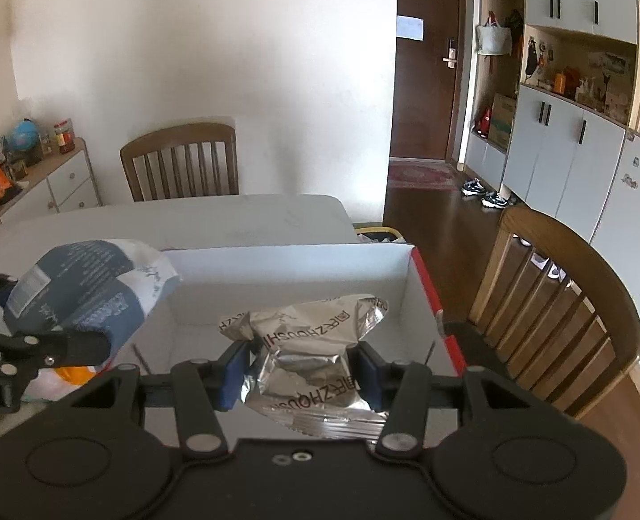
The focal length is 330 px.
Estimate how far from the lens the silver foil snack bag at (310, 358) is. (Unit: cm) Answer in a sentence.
The silver foil snack bag at (310, 358) is at a depth of 12.7 centimeters.
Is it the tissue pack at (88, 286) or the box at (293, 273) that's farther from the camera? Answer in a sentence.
Between the box at (293, 273) and the tissue pack at (88, 286), the one that lies farther from the camera is the box.
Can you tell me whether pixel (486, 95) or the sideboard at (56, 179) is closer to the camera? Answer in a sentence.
Of pixel (486, 95) and the sideboard at (56, 179), the one in front from the camera's view is the sideboard at (56, 179).
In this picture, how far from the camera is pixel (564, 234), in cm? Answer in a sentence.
Pixel (564, 234) is at a depth of 53.1 centimeters.
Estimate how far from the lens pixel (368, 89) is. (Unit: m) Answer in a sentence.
The camera sees pixel (368, 89) at a depth of 1.142 meters.
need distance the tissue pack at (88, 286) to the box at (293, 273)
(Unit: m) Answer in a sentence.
Taking depth into account, the tissue pack at (88, 286) and the box at (293, 273) are 0.221 meters apart.
